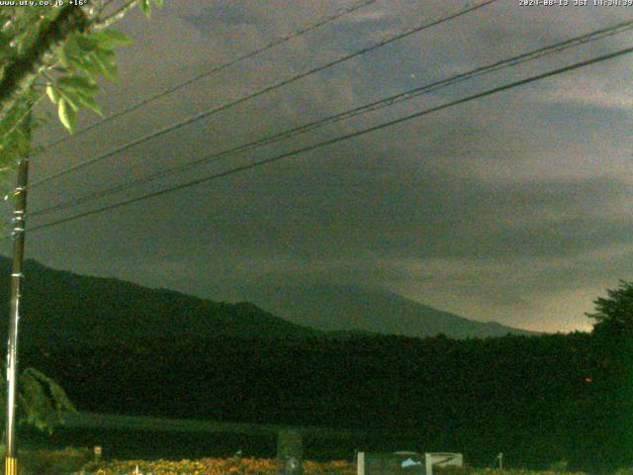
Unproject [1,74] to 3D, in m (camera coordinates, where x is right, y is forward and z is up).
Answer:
(-1.16, 3.51, 0.60)

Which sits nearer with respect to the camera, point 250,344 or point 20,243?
point 20,243

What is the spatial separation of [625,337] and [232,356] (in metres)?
19.8

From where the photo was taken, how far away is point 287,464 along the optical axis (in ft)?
40.5

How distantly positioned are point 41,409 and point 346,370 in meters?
23.1

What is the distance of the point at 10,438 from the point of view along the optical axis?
44.6 ft

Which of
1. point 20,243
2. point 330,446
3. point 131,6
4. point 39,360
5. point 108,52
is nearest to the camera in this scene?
point 108,52

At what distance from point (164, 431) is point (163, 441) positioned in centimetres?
413

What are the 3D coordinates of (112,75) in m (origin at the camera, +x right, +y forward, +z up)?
(-0.77, 3.59, 0.61)

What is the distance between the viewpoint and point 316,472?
15.4m

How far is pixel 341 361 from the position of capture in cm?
3525

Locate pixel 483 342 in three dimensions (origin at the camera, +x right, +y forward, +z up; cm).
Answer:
(548, 3139, -346)

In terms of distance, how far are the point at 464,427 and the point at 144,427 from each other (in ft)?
38.2

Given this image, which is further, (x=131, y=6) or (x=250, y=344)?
(x=250, y=344)

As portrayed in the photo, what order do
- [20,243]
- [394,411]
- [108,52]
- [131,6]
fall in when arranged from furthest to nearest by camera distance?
[394,411] > [20,243] > [131,6] > [108,52]

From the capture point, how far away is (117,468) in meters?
17.2

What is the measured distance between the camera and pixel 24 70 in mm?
3498

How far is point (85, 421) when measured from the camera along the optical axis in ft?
124

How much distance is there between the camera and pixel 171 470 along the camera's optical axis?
16.6m

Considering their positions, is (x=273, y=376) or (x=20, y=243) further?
(x=273, y=376)

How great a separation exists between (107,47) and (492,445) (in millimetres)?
24172

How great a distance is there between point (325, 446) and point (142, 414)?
16.4m

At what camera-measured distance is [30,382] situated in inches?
532
